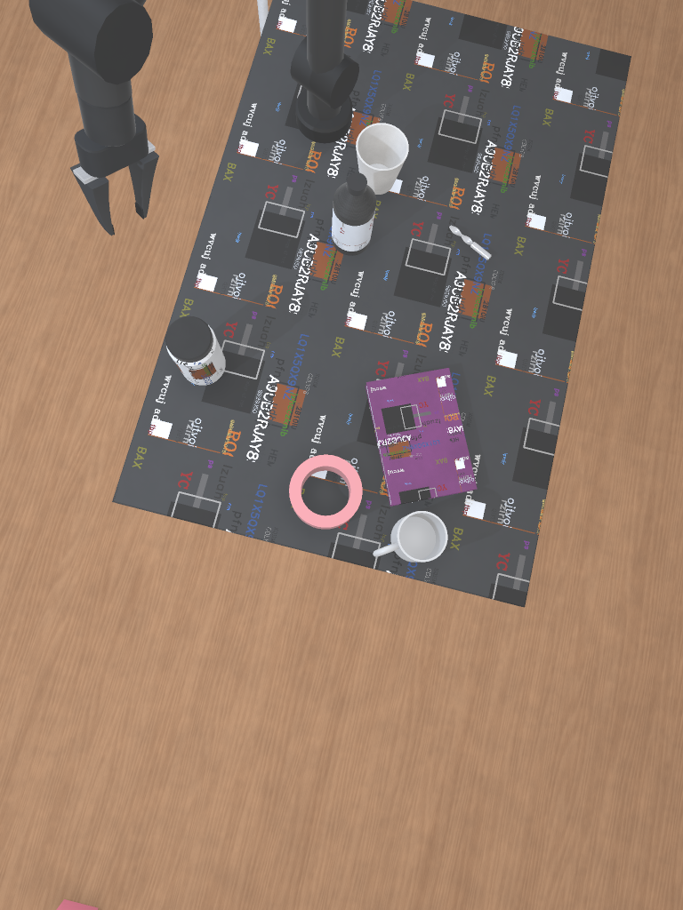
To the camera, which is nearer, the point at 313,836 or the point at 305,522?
the point at 305,522

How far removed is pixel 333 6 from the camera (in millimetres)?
860

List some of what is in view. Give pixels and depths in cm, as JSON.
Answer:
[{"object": "mug", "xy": [417, 538], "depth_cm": 99.2}]

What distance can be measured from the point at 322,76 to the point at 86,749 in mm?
1675

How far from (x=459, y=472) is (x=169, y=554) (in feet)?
3.47

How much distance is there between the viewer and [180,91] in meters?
2.02

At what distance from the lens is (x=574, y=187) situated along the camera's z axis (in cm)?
111.4

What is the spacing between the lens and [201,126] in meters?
2.01

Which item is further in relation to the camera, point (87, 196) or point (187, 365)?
point (187, 365)

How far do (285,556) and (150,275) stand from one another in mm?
948

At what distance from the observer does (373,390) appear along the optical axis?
3.329 ft

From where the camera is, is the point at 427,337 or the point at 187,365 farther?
the point at 427,337

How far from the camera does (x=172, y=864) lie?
64.46 inches

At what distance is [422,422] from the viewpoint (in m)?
1.01

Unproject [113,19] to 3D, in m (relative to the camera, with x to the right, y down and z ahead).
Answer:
(-0.207, -0.396, 0.570)

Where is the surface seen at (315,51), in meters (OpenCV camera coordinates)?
(-0.039, -0.604, 0.938)

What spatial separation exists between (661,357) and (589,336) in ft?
0.76

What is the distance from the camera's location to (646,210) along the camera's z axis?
202.1 centimetres
